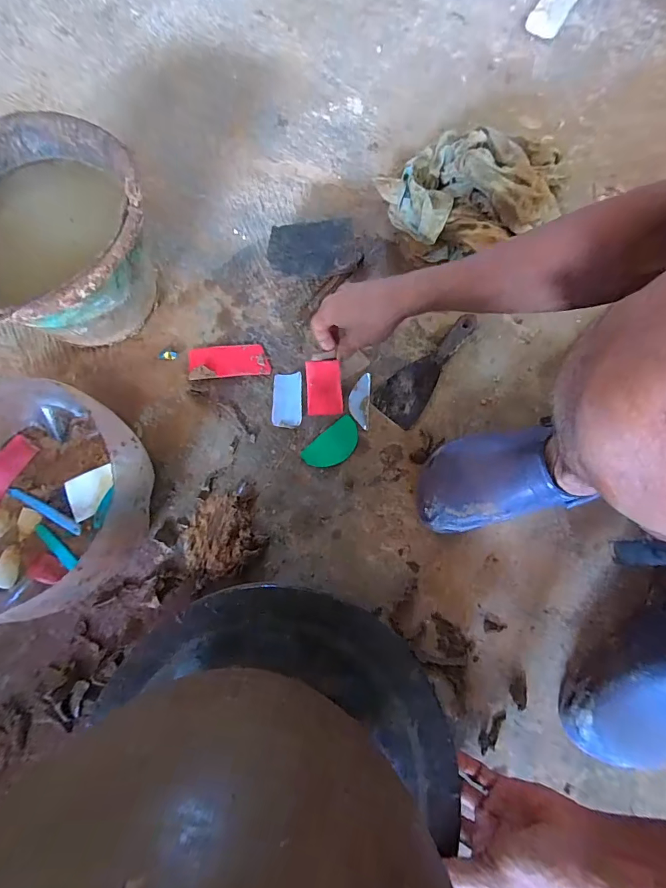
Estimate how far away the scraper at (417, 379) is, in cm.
56.3
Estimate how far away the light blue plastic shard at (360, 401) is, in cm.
56.0
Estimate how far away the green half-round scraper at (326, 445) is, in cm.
54.9
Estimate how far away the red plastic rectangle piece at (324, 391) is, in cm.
55.3
